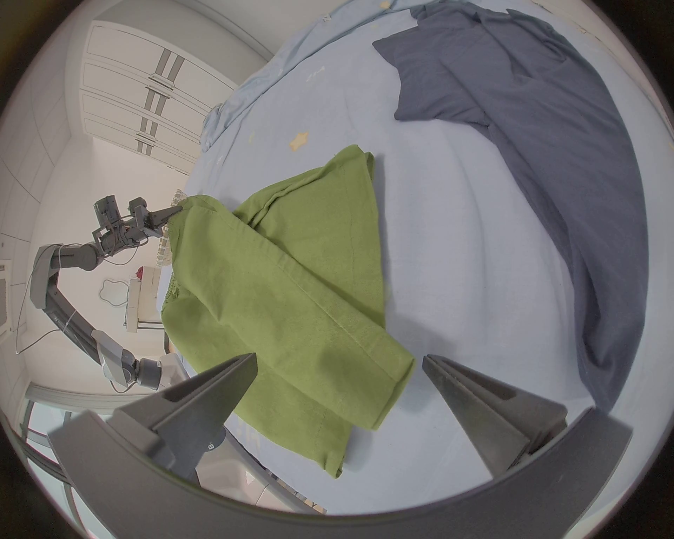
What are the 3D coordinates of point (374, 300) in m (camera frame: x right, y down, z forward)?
(0.023, 0.019, 0.111)

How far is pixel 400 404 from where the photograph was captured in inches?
3.68

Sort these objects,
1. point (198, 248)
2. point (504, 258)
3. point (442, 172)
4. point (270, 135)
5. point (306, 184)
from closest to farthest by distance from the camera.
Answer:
point (504, 258)
point (442, 172)
point (306, 184)
point (198, 248)
point (270, 135)

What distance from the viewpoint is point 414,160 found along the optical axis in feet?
0.390

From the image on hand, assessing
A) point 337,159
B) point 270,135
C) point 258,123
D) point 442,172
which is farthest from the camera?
point 258,123

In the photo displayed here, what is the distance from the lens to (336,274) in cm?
13.3

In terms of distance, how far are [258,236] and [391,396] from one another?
0.589 feet

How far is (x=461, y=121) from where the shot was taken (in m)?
0.099

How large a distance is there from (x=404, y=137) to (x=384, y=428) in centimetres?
21.9

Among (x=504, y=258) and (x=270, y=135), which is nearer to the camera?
(x=504, y=258)

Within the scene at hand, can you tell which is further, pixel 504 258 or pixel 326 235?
pixel 326 235

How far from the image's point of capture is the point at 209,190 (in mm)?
430

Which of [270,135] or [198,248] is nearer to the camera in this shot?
[198,248]

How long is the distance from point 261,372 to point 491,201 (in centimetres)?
22.6

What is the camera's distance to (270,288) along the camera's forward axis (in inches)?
6.31

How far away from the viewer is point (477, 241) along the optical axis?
88 millimetres

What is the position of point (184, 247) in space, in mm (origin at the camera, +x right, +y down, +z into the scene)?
(-224, -32, 219)

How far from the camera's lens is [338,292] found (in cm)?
12.8

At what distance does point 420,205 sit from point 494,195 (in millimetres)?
49

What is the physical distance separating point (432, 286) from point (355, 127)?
0.573 feet

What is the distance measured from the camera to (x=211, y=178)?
458 mm

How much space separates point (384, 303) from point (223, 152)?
2.175 feet

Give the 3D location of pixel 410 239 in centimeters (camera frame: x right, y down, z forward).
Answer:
(4.7, -1.9, 11.2)
